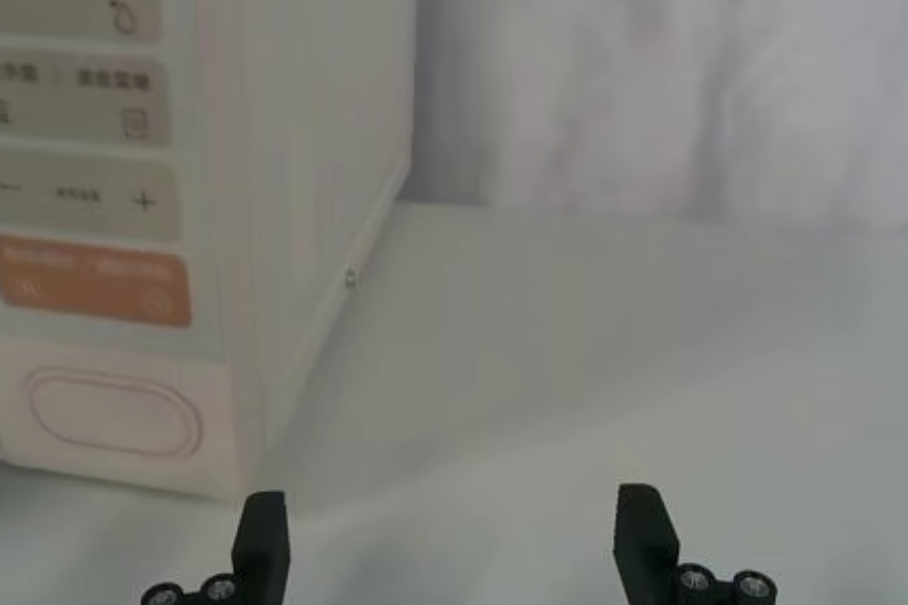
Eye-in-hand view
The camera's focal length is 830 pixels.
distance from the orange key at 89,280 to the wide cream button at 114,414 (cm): 5
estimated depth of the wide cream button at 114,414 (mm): 250
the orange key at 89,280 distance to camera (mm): 228
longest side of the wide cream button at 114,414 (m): 0.05
